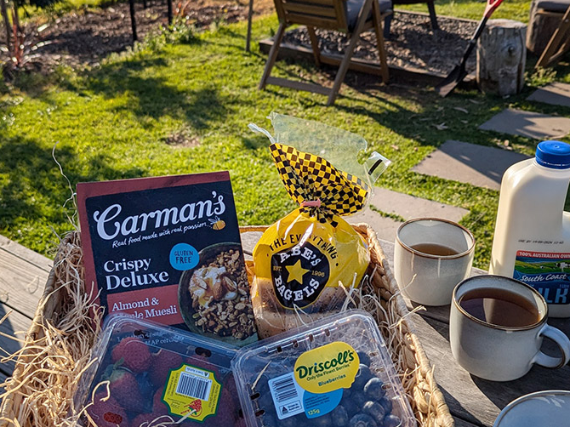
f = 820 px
estimated width of the carman's muesli box at (168, 253) - 190 mm
estimated width of the ceramic mug at (501, 329) - 104 mm
the carman's muesli box at (168, 253) depth (from camera) - 853 mm
camera-to-plastic wrap on bagel bag at (316, 224) distance - 865 mm
